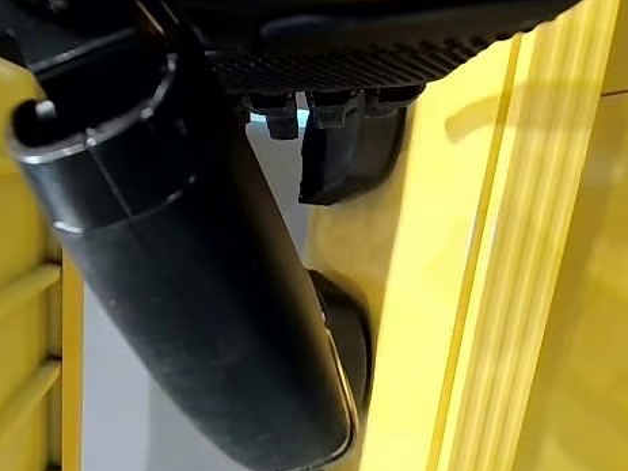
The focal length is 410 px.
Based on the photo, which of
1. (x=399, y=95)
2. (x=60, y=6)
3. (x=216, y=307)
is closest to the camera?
(x=60, y=6)

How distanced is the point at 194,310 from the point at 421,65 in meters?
0.060

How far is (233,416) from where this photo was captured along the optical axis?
0.082m

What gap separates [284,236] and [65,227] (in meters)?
0.037

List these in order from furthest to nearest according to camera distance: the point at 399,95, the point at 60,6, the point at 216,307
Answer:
the point at 399,95, the point at 216,307, the point at 60,6

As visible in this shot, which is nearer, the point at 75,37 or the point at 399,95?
the point at 75,37

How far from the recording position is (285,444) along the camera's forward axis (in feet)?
0.298

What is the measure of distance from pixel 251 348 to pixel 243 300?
10 millimetres

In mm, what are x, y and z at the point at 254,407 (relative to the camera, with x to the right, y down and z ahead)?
(-12, 35, 82)

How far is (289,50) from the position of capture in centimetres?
6.4

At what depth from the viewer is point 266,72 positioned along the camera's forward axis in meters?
0.079

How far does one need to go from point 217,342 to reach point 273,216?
25 mm

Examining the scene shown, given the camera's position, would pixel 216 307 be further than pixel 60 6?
Yes

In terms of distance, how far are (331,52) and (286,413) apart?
0.071m

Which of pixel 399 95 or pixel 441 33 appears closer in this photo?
pixel 441 33

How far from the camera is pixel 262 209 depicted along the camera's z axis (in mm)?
74

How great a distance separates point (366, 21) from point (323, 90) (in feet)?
0.120

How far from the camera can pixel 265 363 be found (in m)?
0.078

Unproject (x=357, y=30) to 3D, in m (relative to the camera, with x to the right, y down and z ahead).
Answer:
(0.006, -0.031, 0.062)

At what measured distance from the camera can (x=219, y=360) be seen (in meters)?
0.075

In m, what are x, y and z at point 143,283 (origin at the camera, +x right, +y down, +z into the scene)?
(-0.028, 0.008, 0.066)

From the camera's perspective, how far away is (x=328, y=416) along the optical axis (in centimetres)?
9.5

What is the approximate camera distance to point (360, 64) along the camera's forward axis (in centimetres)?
7.6
